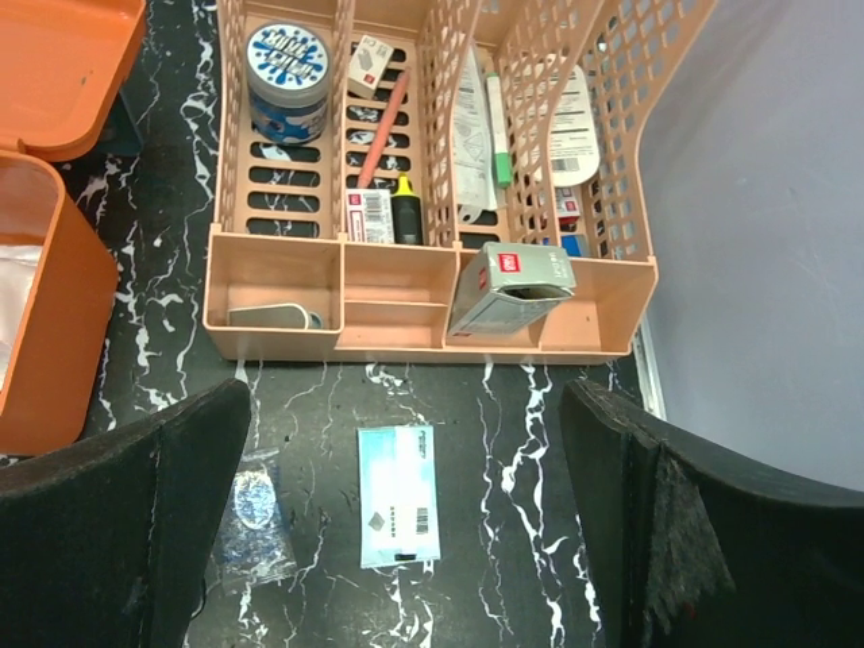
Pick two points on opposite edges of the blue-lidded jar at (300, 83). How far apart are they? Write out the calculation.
Real size ≈ 5.9 cm
Endpoints: (249, 83), (330, 83)
Apparent size = 330 − 249 = 81 px
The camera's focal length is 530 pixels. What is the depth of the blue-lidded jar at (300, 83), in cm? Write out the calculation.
Depth = focal length × real size / apparent size = 530 × 5.9 / 81 = 38.6 cm
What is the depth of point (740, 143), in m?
0.43
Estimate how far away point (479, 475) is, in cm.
42.5
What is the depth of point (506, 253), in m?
0.32
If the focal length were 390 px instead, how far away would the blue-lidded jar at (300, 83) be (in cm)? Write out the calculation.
Depth = focal length × real size / apparent size = 390 × 5.9 / 81 = 28.4 cm
